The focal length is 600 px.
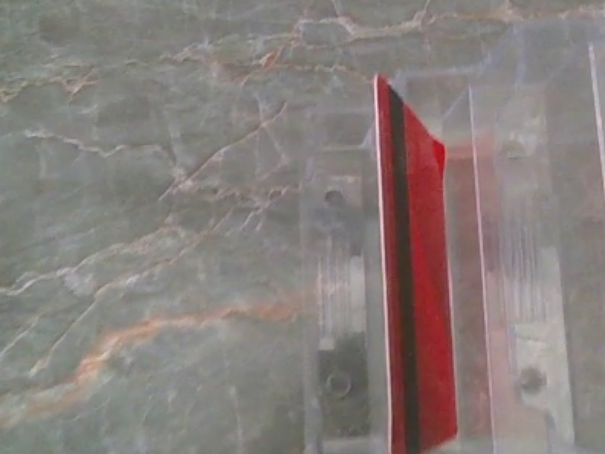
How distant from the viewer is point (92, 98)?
22.0cm

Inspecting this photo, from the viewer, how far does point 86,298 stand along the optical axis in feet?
0.670

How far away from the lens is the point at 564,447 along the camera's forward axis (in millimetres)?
180

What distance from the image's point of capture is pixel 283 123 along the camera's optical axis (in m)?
0.213

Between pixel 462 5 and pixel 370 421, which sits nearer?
pixel 370 421

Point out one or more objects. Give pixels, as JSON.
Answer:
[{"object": "dark red card", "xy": [416, 314]}]

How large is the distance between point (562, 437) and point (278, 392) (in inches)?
3.66

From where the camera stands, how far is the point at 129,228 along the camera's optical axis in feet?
0.684

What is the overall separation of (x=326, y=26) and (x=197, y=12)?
4.7cm

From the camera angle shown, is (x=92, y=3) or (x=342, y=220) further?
(x=92, y=3)

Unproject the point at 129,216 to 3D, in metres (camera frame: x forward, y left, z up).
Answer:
(0.209, 0.058, 0.003)

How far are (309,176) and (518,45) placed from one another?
0.090 meters

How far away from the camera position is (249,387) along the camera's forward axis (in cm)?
19.3

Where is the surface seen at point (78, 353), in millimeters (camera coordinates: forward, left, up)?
(200, 72, -42)

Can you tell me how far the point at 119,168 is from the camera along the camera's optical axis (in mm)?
214

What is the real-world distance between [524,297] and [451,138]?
6.0cm

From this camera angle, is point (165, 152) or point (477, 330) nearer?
point (477, 330)

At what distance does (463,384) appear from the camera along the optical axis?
187 mm
